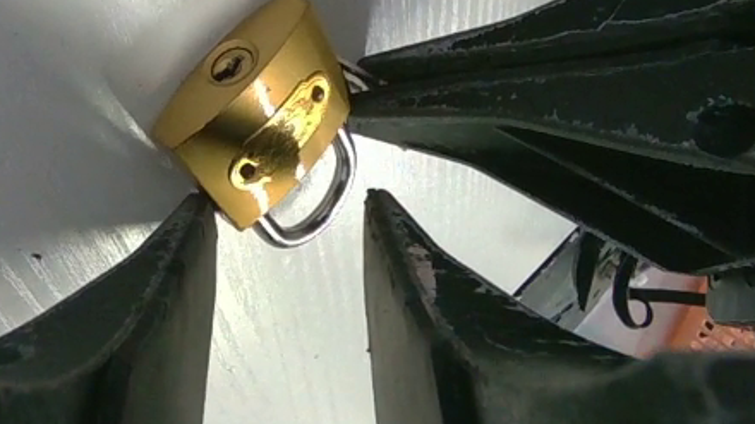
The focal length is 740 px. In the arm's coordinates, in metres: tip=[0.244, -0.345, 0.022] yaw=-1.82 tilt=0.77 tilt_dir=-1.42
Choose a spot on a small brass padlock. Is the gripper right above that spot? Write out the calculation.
Small brass padlock: at (253, 117)
Spot straight below the gripper: (288, 199)
Gap right in the picture ≈ -0.008 m
Gap up in the picture ≈ 0.024 m
Picture right, in the arm's axes = (cos(yaw), sin(yaw)) = (cos(-1.82), sin(-1.82)) = (-0.247, -0.969)
Picture up, in the arm's axes = (-sin(yaw), cos(yaw)) = (0.969, -0.247)
Move = gap right × picture right + gap up × picture up = -0.008 × (-0.247, -0.969) + 0.024 × (0.969, -0.247) = (0.025, 0.002) m
Goal = tip + move = (0.244, -0.345) + (0.025, 0.002) = (0.269, -0.343) m
Length of the move = √(0.025² + 0.002²) = 0.025 m
Lined up (within 0.02 m)? 0.025 ≥ 0.02, so no
